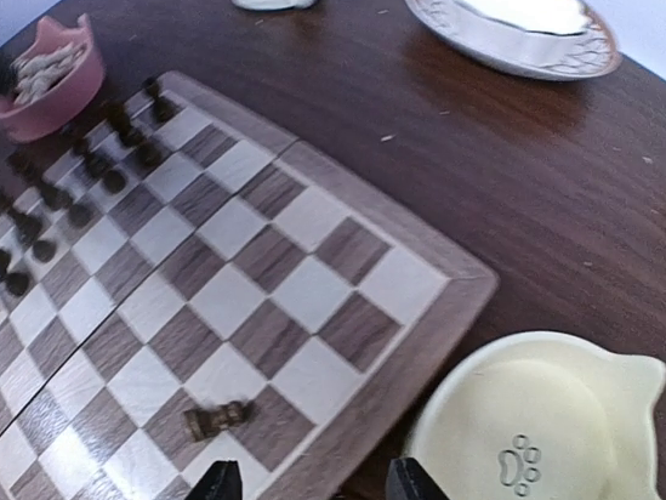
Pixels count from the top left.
**Question:** Are my fingertips within 7.7cm of the cream cat-ear bowl located at (535, 436)?
**Answer:** No

**Question:** How far sideways must you move the gripper to be aligned with the board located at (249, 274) (cm)?
**Answer:** 3.2cm to the left

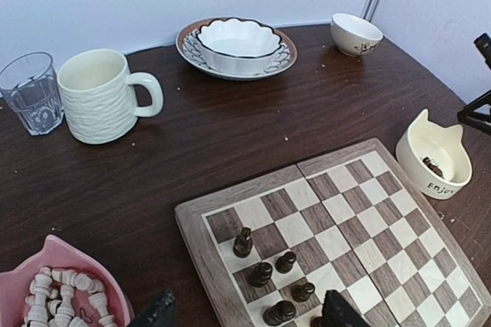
**Question:** Are my fingertips within 80cm of the white bowl located at (425, 139)?
**Answer:** Yes

**Question:** How far sideways must you move the gripper to be aligned with the board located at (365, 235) (cm)?
**Answer:** 12.2cm to the right

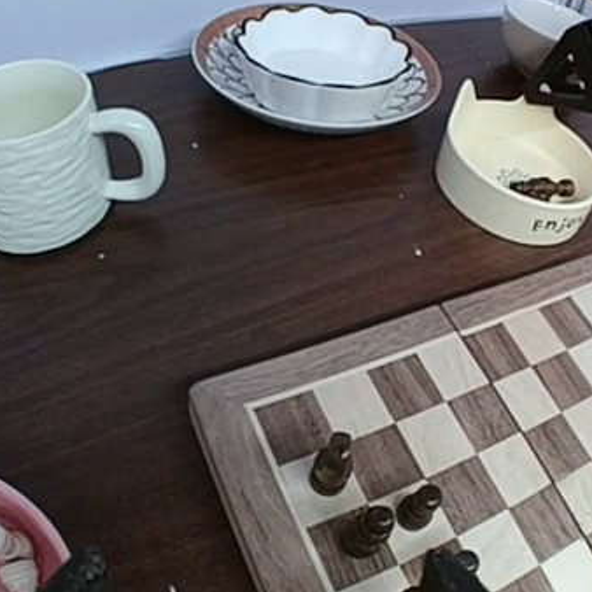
**Question:** Are my fingertips within 80cm of the small bowl located at (501, 142)?
**Answer:** Yes

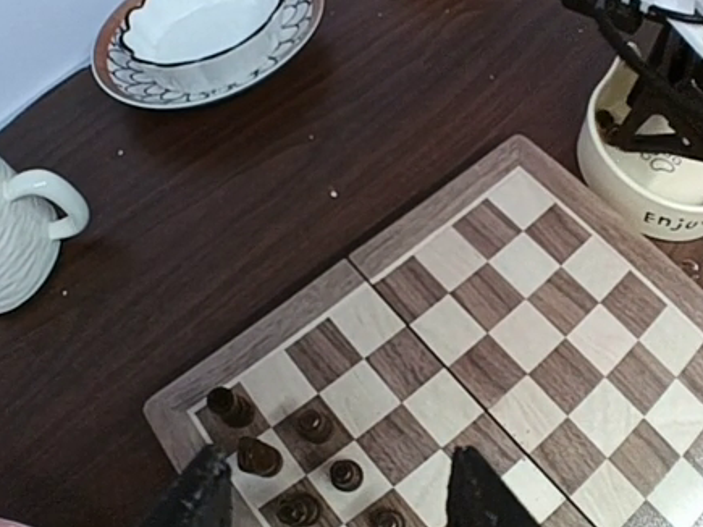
**Question:** Are my fingertips within 60cm of the brown-rimmed patterned plate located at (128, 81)?
**Answer:** Yes

